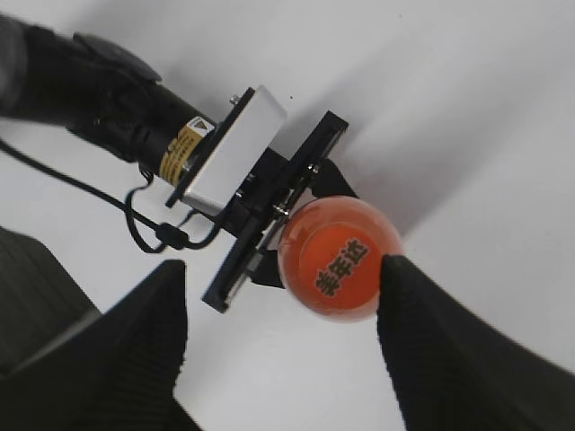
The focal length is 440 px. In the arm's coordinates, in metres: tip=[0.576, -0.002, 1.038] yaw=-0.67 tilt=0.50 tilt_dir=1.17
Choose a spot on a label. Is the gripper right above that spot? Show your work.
Label: at (199, 127)
Where the gripper would land: (297, 275)
Gap right in the picture ≈ -0.080 m
Gap up in the picture ≈ 0.083 m
Picture right, in the arm's axes = (cos(yaw), sin(yaw)) = (cos(-0.67), sin(-0.67)) = (0.784, -0.621)
Picture up, in the arm's axes = (-sin(yaw), cos(yaw)) = (0.621, 0.784)
Move = gap right × picture right + gap up × picture up = -0.080 × (0.784, -0.621) + 0.083 × (0.621, 0.784) = (-0.011, 0.115) m
New position = tip + move = (0.576, -0.002) + (-0.011, 0.115) = (0.565, 0.113) m
Length of the move = √((-0.011)² + 0.115²) = 0.116 m
Lined up (within 0.02 m)? 0.116 ≥ 0.02, so no
